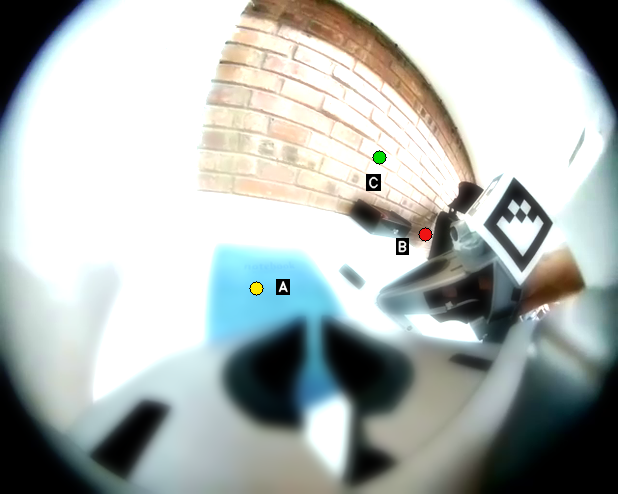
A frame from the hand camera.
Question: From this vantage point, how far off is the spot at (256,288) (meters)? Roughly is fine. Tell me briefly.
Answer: Estimated at 0.16m.

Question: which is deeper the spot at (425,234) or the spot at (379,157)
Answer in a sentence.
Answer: The spot at (425,234) is the more distant one.

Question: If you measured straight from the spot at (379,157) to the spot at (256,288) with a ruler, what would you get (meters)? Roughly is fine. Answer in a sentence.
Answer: That's roughly 0.60m.

